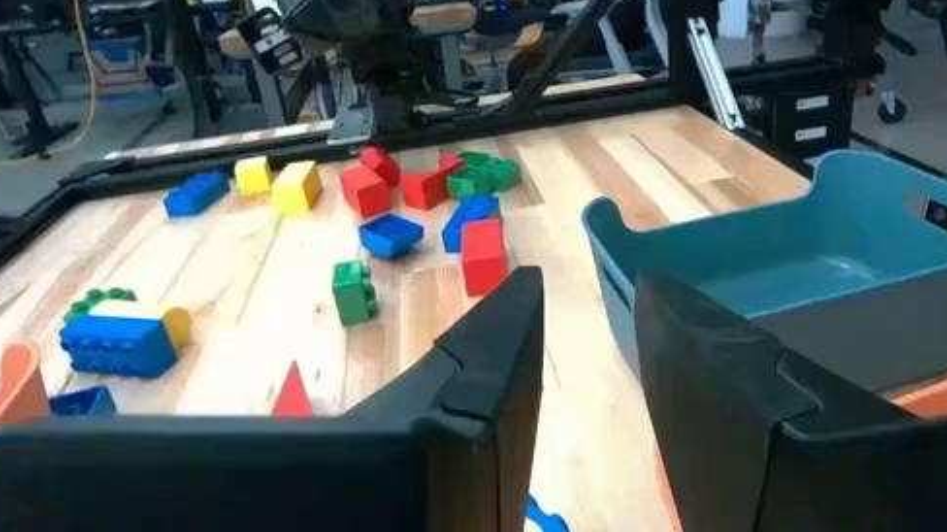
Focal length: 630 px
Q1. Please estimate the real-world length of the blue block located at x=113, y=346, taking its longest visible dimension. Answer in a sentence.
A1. The physical length of the blue block located at x=113, y=346 comes to roughly 63 mm.

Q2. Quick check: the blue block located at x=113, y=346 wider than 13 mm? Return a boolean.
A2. true

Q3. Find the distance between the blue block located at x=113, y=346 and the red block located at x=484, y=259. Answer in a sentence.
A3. The direct distance between the blue block located at x=113, y=346 and the red block located at x=484, y=259 works out to 212 mm.

